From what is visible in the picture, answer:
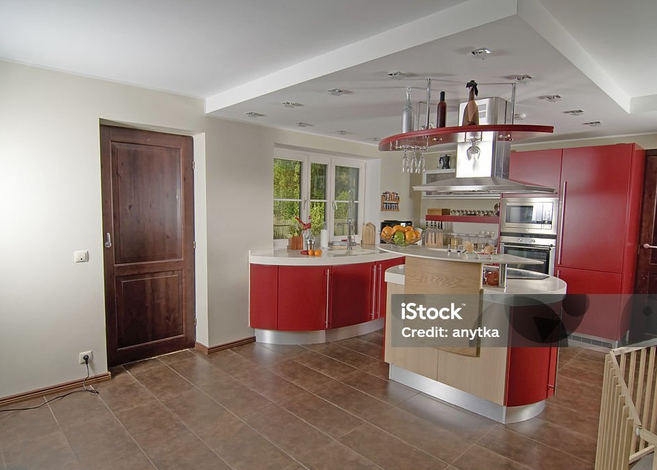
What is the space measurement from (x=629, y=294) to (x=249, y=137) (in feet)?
14.2

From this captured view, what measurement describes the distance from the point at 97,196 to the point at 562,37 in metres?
3.37

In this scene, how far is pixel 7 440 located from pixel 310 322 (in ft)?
8.28

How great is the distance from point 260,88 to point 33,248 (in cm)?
207

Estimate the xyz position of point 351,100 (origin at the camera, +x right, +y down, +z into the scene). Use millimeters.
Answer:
(181, -1074, 3220)

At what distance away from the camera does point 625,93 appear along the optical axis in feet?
11.1

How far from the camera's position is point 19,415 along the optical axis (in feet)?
8.91

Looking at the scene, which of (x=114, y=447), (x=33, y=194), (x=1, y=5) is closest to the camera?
(x=1, y=5)

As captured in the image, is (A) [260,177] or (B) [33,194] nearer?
(B) [33,194]

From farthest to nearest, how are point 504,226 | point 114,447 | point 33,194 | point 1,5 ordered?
point 504,226, point 33,194, point 114,447, point 1,5

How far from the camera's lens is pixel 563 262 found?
4.50 meters

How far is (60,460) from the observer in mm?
2270

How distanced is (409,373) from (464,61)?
7.73 ft

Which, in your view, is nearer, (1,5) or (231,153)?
(1,5)

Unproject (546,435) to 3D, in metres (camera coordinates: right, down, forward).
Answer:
(1.43, 1.32, 2.65)

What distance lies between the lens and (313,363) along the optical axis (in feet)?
12.3

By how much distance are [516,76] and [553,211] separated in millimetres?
2498

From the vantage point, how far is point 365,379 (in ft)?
11.3

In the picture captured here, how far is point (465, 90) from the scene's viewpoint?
2854 millimetres

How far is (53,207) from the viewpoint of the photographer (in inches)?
117

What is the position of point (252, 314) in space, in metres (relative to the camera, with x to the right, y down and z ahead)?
(-0.80, 0.84, 4.22)

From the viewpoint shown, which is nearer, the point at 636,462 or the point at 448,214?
the point at 636,462

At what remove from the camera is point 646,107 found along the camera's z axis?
3.43m
